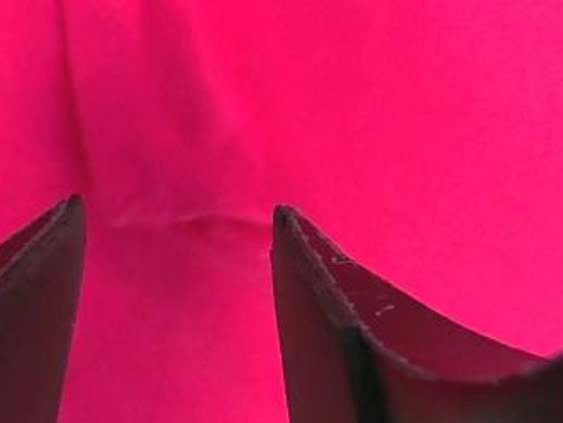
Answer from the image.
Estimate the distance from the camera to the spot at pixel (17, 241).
About 0.114 m.

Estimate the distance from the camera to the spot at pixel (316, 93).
About 0.230 m.

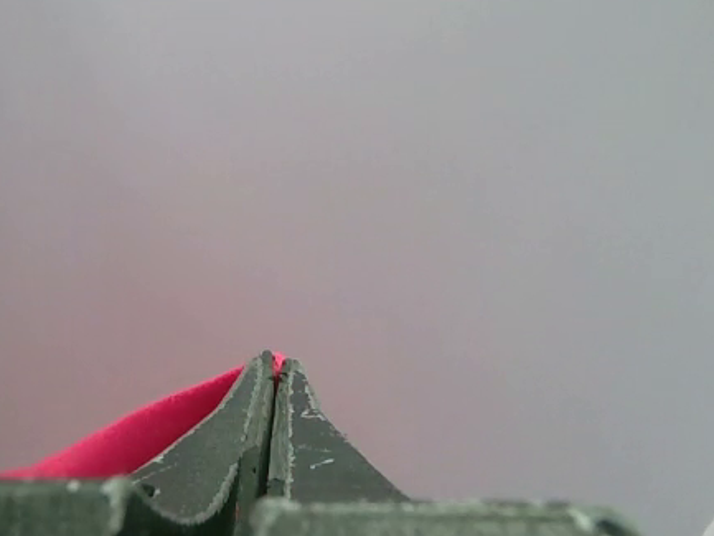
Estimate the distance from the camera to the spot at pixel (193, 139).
About 0.630 m.

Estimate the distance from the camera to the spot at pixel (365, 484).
About 0.078 m.

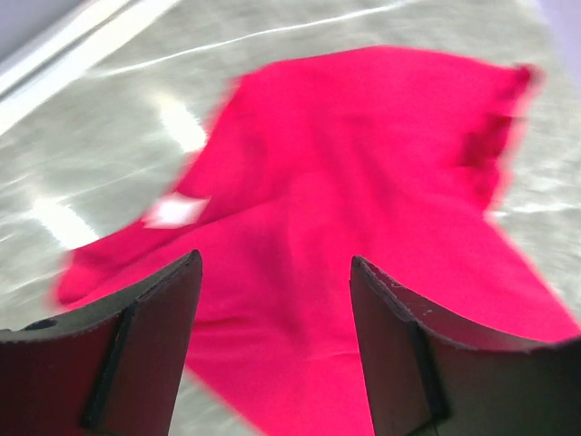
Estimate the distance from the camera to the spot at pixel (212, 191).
About 0.263 m.

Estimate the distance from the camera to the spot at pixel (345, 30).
About 0.295 m.

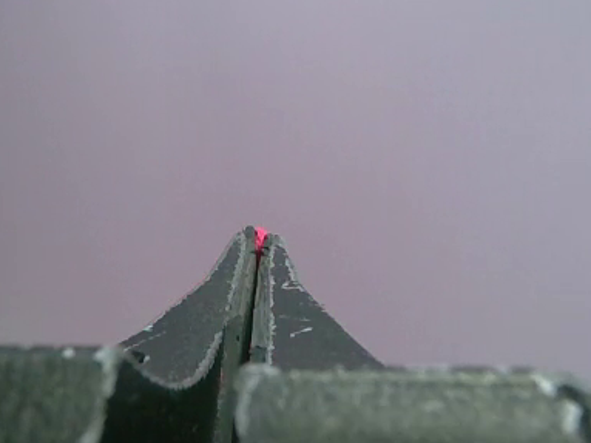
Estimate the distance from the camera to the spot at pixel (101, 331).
About 0.755 m.

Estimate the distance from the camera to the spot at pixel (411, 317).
About 0.786 m.

